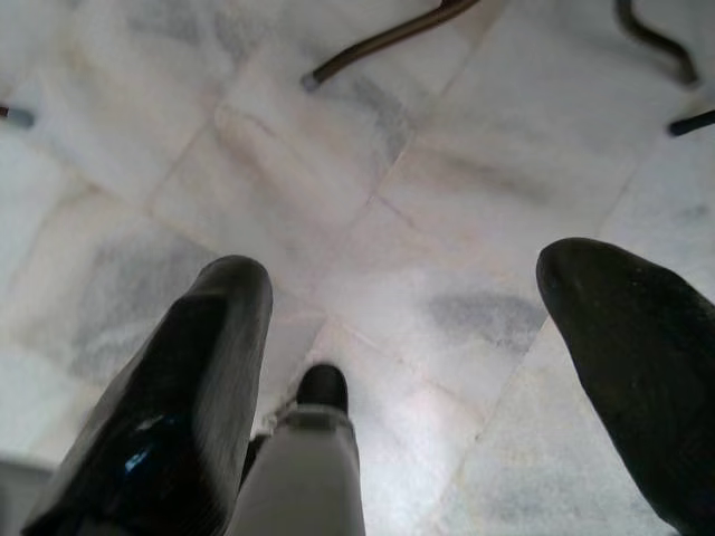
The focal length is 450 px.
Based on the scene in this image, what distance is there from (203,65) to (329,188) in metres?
0.28

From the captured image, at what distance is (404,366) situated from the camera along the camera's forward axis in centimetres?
64.8

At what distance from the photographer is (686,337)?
61 millimetres

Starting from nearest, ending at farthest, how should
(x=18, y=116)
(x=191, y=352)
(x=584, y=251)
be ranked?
(x=191, y=352) → (x=584, y=251) → (x=18, y=116)

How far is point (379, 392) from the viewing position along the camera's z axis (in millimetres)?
643

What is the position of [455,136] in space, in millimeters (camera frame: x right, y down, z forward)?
(149, -199, 693)

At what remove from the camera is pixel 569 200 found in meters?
0.69

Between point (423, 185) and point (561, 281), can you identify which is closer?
point (561, 281)

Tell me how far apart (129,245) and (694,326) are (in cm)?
70.7

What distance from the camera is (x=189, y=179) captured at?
0.67 meters

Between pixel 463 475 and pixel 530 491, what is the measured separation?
0.10m

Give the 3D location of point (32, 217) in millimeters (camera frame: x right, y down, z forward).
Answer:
(-477, -72, 654)

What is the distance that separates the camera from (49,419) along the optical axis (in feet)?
2.05

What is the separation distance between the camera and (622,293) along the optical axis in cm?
7.3

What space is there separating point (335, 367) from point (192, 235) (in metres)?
0.29

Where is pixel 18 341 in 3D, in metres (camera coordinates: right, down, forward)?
(-0.483, 0.106, 0.636)

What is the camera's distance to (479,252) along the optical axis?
672 mm

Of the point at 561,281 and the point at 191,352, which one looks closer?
the point at 191,352

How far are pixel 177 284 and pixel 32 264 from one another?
0.21 m

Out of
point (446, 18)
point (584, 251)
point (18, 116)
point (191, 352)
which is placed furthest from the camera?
point (18, 116)

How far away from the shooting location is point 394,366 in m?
0.65

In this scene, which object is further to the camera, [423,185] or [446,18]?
[423,185]

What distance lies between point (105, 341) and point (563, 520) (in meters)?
0.69
